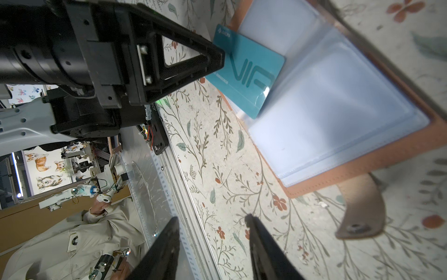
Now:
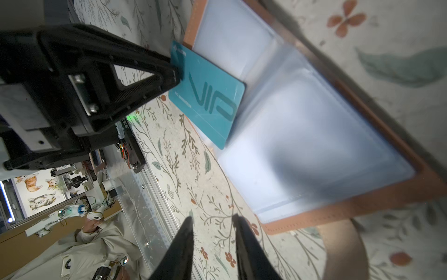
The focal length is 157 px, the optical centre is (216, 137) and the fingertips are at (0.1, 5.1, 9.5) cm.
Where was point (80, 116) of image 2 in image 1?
[137, 85]
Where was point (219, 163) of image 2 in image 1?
[252, 138]
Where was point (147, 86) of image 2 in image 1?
[193, 67]
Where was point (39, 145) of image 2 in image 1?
[108, 100]
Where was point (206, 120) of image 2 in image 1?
[241, 93]
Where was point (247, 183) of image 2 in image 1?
[274, 150]
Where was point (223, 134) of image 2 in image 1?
[258, 104]
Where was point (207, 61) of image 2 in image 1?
[250, 40]
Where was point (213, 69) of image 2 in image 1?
[255, 46]
